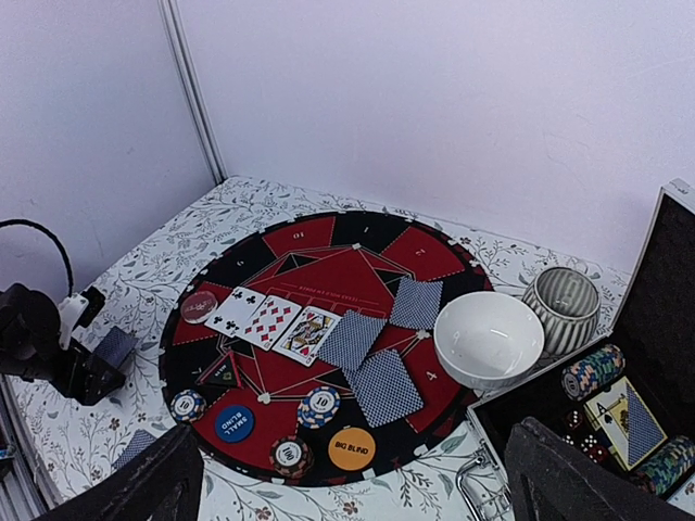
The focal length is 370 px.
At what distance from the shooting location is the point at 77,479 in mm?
327

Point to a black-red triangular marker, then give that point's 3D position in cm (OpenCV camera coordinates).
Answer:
(223, 370), at (-16.1, 14.2, 44.0)

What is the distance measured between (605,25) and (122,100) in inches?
33.89

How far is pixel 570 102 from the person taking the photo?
0.39 metres

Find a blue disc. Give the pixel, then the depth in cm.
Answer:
(234, 423), 38.1 cm

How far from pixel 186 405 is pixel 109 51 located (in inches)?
27.68

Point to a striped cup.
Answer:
(561, 307)

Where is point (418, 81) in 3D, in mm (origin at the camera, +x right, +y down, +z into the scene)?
(102, -259, 493)

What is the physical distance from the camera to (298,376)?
0.43 meters

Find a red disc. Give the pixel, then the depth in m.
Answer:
(199,307), 0.532 m

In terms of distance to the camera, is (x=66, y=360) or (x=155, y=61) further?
(x=155, y=61)

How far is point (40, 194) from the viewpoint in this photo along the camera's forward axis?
552 mm

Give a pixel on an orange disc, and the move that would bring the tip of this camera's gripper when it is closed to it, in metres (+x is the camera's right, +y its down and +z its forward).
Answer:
[352, 448], offset (0.002, 0.142, 0.253)

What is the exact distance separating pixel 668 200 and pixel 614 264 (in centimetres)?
28.7

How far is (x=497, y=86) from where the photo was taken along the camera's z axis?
1.417 ft

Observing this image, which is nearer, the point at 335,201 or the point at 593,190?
the point at 593,190

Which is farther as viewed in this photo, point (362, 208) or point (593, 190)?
point (362, 208)

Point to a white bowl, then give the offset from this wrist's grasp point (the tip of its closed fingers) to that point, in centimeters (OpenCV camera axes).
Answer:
(489, 340), offset (15.7, 4.0, 30.0)

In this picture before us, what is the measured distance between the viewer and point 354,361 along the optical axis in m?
0.43

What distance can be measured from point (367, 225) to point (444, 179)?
155 millimetres

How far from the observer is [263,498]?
31.6cm

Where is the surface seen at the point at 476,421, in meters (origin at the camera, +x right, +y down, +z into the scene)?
(0.124, 0.158, 0.323)

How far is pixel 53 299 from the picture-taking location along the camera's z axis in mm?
621
